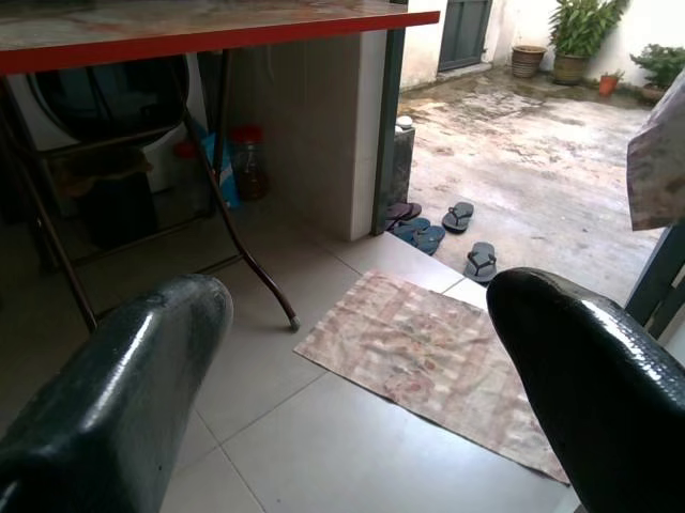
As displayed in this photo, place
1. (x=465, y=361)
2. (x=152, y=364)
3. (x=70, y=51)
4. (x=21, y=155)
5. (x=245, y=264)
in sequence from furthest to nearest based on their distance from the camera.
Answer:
(x=245, y=264)
(x=465, y=361)
(x=21, y=155)
(x=70, y=51)
(x=152, y=364)

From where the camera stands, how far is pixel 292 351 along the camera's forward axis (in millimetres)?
1064

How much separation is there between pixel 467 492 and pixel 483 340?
0.401 m

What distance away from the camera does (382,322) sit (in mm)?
1154

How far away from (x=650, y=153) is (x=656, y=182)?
0.055 m

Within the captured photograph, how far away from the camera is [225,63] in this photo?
1.001 meters

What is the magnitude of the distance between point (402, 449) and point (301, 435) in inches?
8.18

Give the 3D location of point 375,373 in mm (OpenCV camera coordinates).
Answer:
(74, 284, 1017)

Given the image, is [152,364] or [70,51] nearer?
[152,364]

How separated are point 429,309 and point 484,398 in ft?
0.966

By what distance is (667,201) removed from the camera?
795mm

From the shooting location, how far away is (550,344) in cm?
8.2

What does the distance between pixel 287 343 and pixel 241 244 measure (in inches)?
11.08

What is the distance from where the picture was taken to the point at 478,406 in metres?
0.952

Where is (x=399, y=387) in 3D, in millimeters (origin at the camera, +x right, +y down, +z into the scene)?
(128, 307, 988)

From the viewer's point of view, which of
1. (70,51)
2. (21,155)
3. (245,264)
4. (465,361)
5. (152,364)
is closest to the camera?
(152,364)

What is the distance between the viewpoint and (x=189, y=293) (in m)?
0.083

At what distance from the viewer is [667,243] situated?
0.896 m

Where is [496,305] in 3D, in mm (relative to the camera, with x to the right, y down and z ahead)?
(36, 12, 103)

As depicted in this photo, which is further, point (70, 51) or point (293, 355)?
point (293, 355)

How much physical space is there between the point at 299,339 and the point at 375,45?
778mm

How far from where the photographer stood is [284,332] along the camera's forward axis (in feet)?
3.647

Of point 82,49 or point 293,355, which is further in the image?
point 293,355
